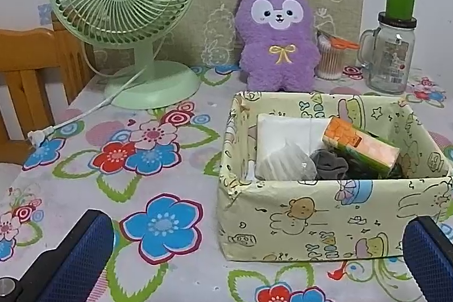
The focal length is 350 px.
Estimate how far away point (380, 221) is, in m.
0.266
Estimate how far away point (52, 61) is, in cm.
64.7
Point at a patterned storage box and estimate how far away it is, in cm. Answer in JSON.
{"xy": [309, 228], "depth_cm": 26.6}
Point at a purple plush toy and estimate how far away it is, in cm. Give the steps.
Pixel: (279, 34)
Endpoints: (237, 39), (314, 30)
Span in pixels = √((314 − 237)² + (39 − 30)²) = 78 px
Actual span ≈ 13.8 cm
Distance from the camera = focal length × actual span / span in pixels = 350 × 13.8 / 78 = 61.9 cm
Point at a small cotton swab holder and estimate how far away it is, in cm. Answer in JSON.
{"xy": [332, 57], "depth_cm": 64.7}
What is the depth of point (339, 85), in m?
0.644
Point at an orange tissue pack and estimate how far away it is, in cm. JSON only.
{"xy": [360, 145], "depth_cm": 31.1}
